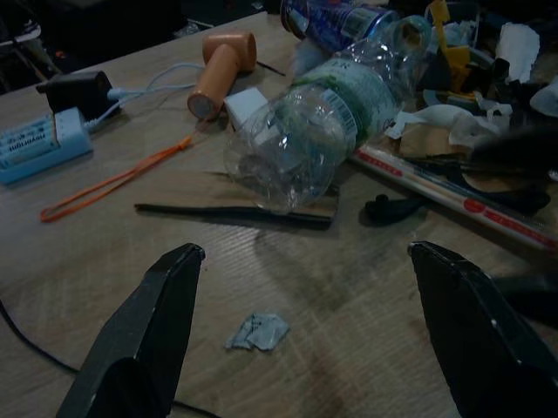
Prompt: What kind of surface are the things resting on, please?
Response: They are resting on a light brown wooden surface.

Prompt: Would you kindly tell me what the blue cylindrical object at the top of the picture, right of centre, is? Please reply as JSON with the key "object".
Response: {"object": "drink can"}

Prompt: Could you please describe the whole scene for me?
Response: A dim view shows a cluttered wooden surface with a clear plastic bottle lying on its side, a blue can, an orange object, a light blue device with a white cable, and assorted scraps. Two black gripper fingers reach in from the lower left and lower right, with a small crumpled greyish scrap lying between them.

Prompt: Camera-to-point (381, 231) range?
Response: 265 mm

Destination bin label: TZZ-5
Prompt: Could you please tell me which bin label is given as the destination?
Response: The destination bin label is TZZ-5.

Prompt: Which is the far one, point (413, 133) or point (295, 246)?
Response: point (413, 133)

